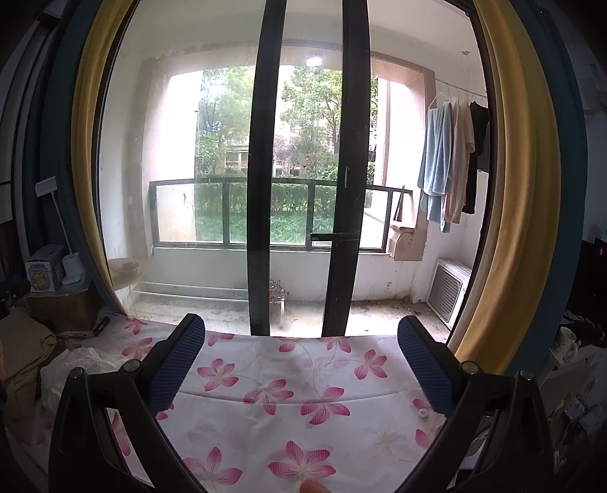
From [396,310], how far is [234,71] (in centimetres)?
224.7

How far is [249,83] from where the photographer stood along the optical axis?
0.50 metres

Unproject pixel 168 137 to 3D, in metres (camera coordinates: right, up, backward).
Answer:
(-0.391, 0.336, -0.541)

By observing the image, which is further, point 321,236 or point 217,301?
point 217,301

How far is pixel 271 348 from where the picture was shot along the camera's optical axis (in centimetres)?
56.8

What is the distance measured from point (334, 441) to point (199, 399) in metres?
0.28

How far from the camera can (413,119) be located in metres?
1.78

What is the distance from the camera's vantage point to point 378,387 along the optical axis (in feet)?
1.41

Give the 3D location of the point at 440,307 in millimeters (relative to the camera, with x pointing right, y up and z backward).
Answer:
(1330, -529, -1903)

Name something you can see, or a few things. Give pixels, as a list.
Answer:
- mug (567, 341)
- glass balcony door (300, 190)

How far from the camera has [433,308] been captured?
2.03 m

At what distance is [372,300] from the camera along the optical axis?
89.32 inches

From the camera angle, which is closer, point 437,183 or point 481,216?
point 437,183

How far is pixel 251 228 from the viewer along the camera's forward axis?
615 mm

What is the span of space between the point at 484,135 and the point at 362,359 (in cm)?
141.4

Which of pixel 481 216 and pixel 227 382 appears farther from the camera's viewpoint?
pixel 481 216

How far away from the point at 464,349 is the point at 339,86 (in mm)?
816

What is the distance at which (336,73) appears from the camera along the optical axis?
482mm
